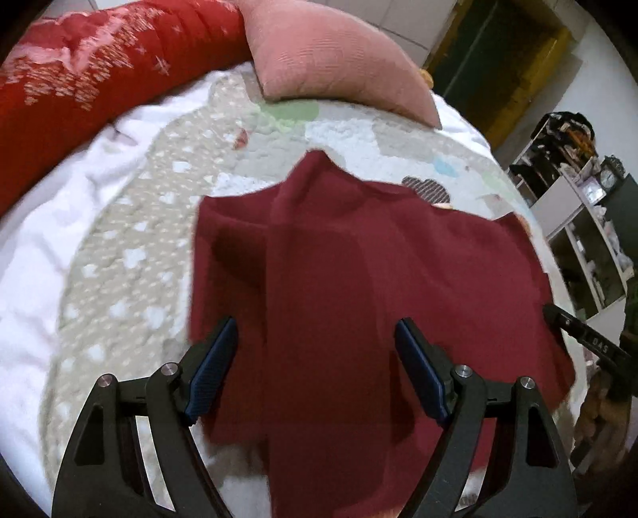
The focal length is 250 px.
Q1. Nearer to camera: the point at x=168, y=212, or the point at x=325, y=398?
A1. the point at x=325, y=398

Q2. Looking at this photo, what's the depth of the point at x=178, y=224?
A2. 16.0 cm

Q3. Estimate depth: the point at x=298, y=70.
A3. 24.6 cm

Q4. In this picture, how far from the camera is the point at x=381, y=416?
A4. 10.3 cm

